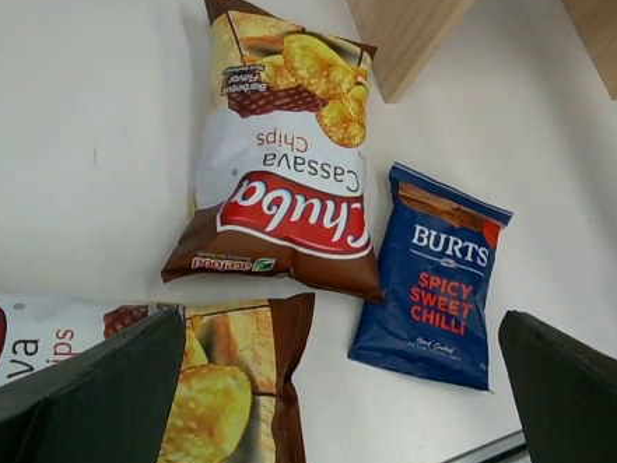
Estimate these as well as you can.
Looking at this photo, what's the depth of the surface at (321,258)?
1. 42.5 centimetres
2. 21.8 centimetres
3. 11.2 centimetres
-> 1
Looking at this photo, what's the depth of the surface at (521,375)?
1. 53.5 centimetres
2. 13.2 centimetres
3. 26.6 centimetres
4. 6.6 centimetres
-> 2
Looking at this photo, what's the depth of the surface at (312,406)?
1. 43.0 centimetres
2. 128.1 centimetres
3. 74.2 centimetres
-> 1
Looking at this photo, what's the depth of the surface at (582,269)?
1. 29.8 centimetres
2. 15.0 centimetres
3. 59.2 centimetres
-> 3
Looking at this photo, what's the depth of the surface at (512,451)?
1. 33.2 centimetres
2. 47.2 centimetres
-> 2
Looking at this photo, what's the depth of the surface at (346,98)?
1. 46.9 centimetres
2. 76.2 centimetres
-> 1
